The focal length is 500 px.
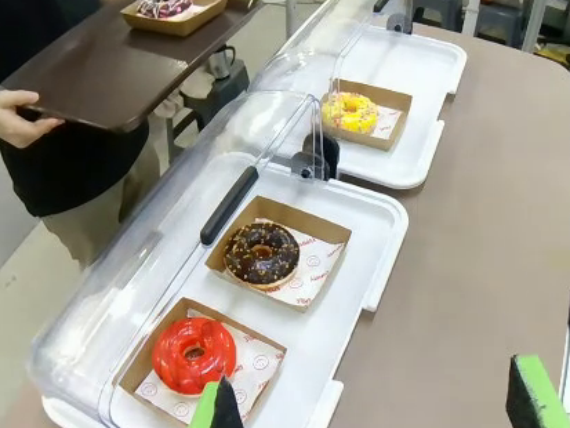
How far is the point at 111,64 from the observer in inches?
24.22

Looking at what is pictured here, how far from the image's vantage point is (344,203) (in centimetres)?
68.3

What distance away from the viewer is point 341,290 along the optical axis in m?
0.595

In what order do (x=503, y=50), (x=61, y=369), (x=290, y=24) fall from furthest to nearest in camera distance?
(x=290, y=24)
(x=503, y=50)
(x=61, y=369)

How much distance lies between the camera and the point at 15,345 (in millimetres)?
1474

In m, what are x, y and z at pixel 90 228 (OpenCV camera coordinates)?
(-0.407, 0.028, 0.993)

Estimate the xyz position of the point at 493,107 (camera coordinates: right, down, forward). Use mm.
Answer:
(383, -202, 860)

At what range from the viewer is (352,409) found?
0.510 meters

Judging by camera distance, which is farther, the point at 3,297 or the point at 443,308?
the point at 3,297

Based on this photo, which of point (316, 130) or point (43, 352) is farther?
point (316, 130)

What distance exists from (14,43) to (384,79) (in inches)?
25.25

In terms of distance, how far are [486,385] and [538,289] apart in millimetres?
167

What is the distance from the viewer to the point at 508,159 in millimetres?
763

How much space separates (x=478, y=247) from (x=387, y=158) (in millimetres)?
197

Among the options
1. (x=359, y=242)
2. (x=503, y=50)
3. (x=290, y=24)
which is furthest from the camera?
(x=290, y=24)

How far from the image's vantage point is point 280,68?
642 millimetres

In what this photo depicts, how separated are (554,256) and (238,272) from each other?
436 millimetres

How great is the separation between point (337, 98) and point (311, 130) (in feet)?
0.385

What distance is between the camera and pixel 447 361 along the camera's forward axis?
1.776ft

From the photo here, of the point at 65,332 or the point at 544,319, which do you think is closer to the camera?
the point at 65,332

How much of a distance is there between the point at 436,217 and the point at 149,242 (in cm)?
41.2

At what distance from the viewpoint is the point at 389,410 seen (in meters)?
0.506

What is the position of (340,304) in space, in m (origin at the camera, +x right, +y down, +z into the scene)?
(0.064, 0.107, 0.581)
